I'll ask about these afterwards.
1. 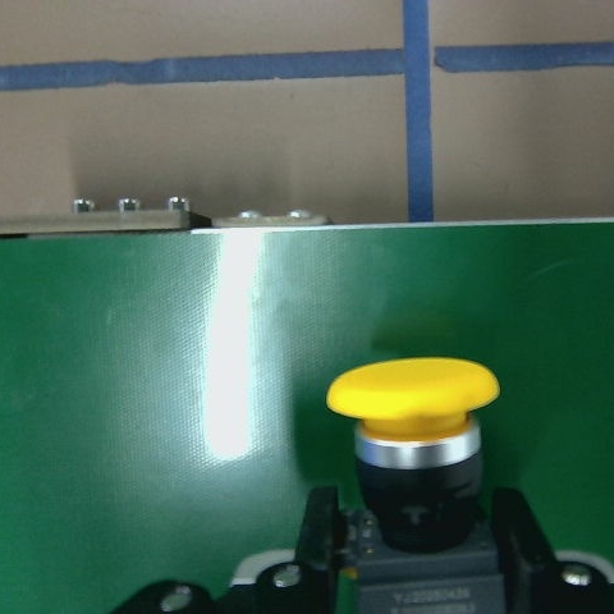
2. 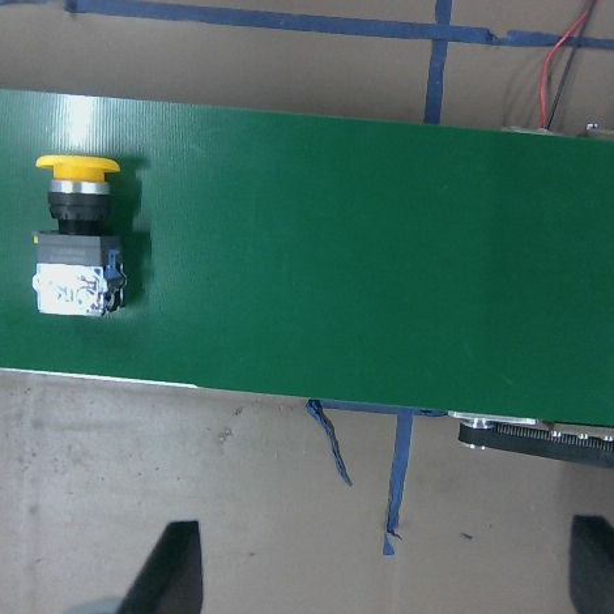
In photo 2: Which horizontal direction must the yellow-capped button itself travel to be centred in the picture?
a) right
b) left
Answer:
a
